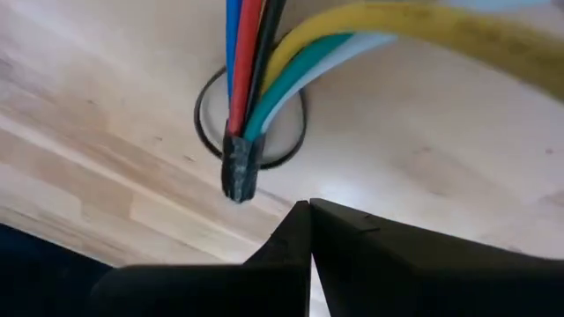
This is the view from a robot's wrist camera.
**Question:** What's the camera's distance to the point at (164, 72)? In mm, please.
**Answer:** Approximately 106 mm.

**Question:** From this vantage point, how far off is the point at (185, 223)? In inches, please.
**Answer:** Depth: 7.6 in.

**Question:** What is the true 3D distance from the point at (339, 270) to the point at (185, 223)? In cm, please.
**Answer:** 14.2 cm or so.

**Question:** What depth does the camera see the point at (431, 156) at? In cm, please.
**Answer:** It's roughly 10.6 cm from the lens.

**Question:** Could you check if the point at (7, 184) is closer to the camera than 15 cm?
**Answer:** Nope.

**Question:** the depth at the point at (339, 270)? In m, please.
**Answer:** Estimated at 0.076 m.

